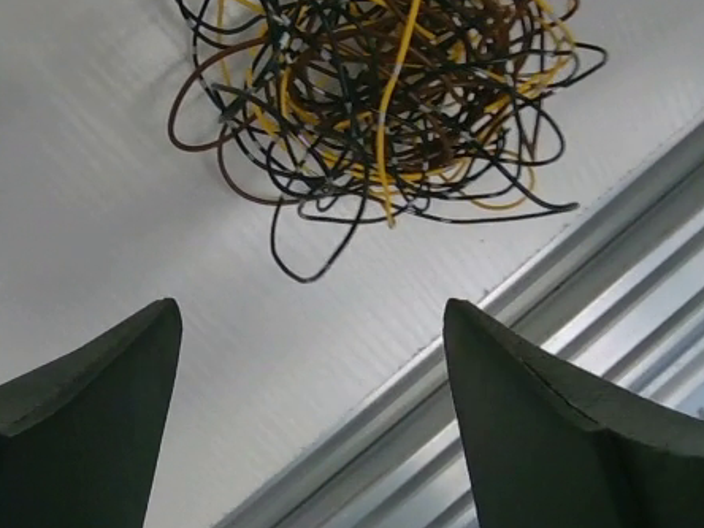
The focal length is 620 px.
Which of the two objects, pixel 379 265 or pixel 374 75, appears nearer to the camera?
pixel 374 75

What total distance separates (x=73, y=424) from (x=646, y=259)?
277 mm

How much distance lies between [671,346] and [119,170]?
27.8cm

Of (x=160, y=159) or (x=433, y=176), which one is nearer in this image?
(x=160, y=159)

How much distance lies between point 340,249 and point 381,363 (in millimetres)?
57

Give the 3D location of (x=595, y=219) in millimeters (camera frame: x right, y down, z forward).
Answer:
(107, -19, 281)

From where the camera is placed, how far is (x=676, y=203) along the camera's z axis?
0.296 m

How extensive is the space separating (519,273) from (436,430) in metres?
0.081

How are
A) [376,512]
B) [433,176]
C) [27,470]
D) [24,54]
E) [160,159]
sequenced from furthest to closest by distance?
[376,512], [433,176], [160,159], [24,54], [27,470]

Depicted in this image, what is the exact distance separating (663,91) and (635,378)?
141 mm

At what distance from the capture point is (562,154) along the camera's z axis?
0.857ft

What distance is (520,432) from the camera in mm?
96

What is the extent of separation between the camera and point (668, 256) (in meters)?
0.302

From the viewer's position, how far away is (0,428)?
0.235ft

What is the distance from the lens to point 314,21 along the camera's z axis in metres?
0.194

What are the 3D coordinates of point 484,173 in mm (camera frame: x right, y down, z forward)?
(52, -36, 251)

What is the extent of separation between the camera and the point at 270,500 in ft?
0.880

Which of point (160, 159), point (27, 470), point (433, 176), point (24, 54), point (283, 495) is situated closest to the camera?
point (27, 470)

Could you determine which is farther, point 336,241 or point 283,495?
point 283,495

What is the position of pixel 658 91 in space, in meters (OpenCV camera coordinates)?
(0.130, -0.073, 0.268)

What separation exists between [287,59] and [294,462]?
0.166m

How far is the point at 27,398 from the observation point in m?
0.084

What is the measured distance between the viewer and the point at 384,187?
0.213 m
